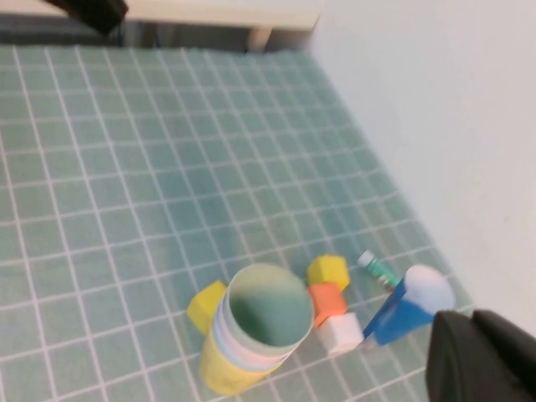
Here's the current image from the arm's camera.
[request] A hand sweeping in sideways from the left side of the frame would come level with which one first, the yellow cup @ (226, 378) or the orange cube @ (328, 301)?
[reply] the yellow cup
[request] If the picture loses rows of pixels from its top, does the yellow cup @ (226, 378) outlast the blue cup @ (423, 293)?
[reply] yes
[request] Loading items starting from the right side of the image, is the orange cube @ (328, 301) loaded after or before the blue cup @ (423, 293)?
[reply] after
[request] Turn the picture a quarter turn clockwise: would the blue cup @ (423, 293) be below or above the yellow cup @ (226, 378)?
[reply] below
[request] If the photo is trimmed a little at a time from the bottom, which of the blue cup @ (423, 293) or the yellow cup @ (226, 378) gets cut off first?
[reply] the yellow cup
